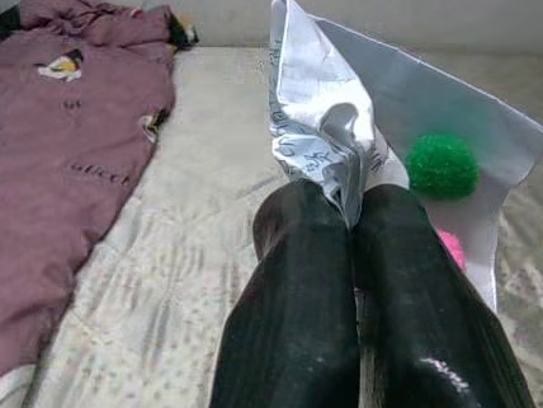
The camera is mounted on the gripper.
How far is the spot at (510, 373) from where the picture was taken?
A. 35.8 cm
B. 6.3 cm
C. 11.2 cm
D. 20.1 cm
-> B
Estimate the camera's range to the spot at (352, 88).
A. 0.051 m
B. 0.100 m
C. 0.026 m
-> B
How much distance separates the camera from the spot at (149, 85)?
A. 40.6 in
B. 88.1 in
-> A
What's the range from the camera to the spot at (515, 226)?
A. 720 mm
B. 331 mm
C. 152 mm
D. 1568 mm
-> A
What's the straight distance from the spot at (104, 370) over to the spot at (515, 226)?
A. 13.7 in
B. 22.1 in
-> B
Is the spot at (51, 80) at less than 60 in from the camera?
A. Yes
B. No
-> A
